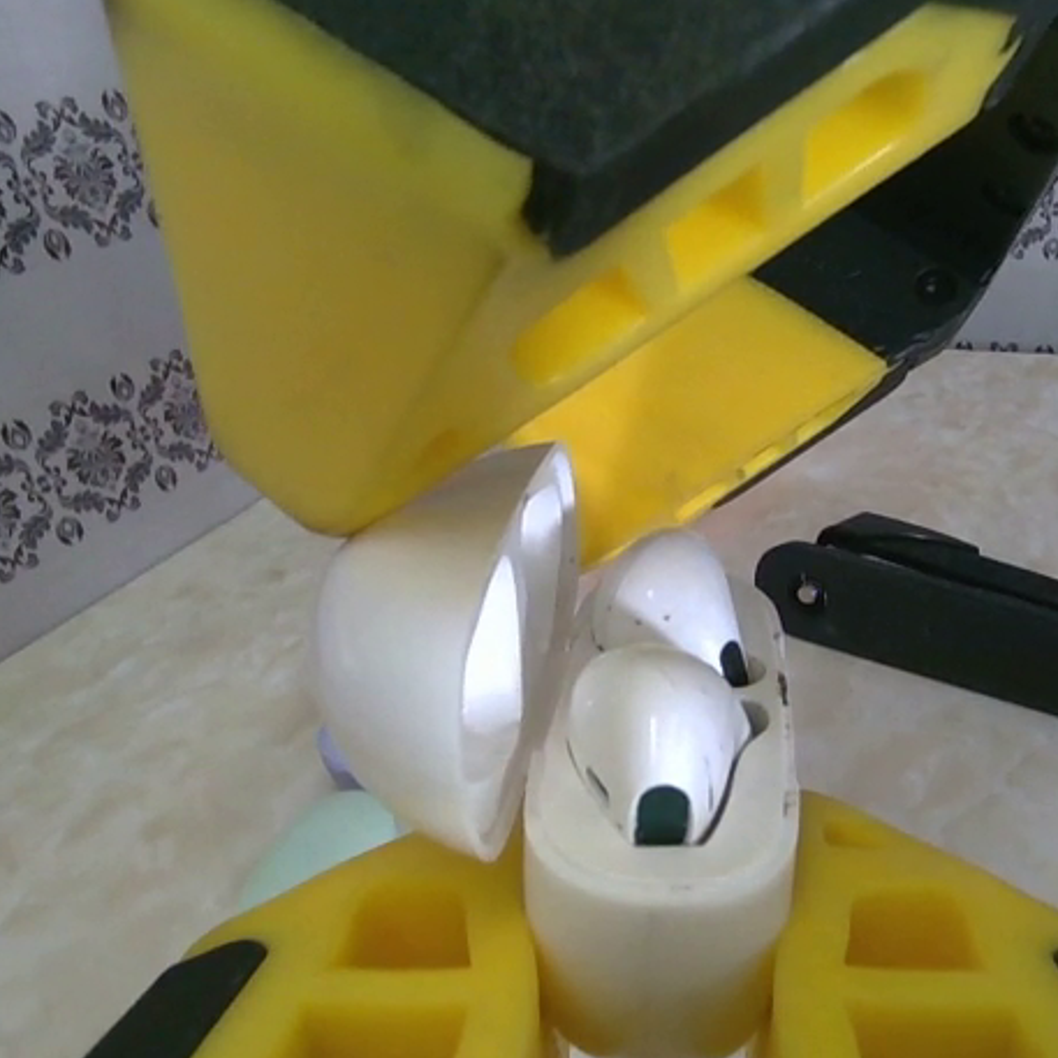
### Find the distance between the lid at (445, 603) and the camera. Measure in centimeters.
About 6.2 cm from the camera.

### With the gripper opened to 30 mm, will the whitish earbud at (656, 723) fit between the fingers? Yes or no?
Yes.

